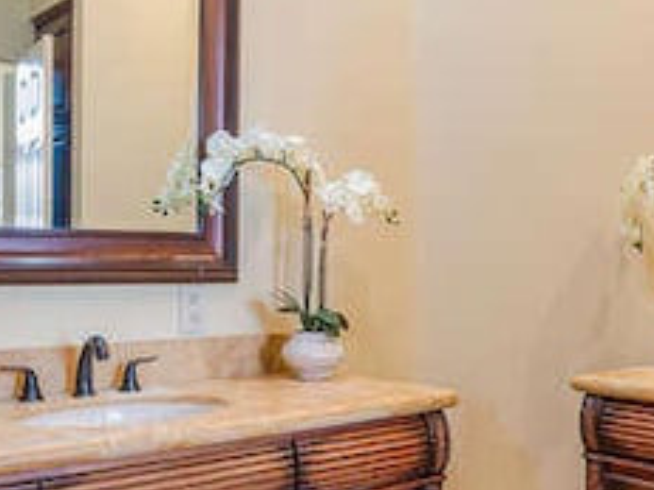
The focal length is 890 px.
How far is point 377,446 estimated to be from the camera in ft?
6.28

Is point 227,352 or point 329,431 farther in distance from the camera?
point 227,352

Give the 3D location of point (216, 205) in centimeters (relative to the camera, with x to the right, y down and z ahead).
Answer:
(-27, -10, 227)

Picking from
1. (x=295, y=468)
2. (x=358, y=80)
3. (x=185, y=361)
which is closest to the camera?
(x=295, y=468)

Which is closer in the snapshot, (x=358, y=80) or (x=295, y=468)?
(x=295, y=468)

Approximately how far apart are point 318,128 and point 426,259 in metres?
0.54

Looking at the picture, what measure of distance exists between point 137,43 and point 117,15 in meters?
0.08

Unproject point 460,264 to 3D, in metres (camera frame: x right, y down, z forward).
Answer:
(0.42, 0.06, 2.73)

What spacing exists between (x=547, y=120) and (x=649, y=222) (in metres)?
0.44

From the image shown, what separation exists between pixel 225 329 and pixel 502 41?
123 centimetres

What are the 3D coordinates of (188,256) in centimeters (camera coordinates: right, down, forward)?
(-33, 3, 225)

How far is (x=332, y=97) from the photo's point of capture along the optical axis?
8.48 feet

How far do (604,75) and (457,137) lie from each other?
48 cm

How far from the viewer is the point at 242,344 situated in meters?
2.34

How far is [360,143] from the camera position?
265 centimetres

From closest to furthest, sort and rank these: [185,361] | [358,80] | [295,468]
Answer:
1. [295,468]
2. [185,361]
3. [358,80]

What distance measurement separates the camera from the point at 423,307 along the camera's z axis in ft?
9.06

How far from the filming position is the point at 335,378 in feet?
7.53

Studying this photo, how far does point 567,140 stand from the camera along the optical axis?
8.76 feet

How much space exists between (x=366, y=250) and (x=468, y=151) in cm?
45

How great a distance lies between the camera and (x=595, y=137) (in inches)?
104

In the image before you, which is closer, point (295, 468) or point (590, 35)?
point (295, 468)

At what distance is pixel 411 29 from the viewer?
9.13ft
